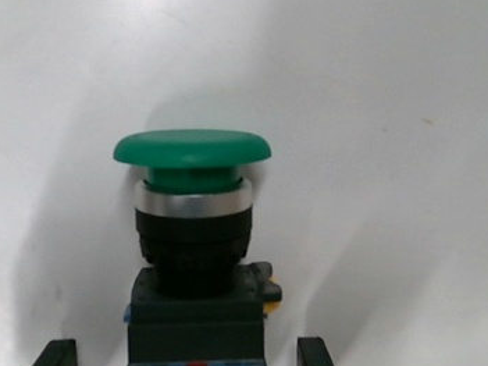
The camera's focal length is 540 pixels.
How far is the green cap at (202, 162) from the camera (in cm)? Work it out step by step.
True size ≈ 3.1 cm
Edge pixels: (121, 162), (255, 162)
Size in pixels = 255 − 121 = 134 px
Distance = focal length × true size ÷ size in pixels = 540 × 3.1 ÷ 134 = 12.5 cm
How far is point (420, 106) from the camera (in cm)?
15.2
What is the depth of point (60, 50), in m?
0.148
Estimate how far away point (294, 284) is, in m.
0.158
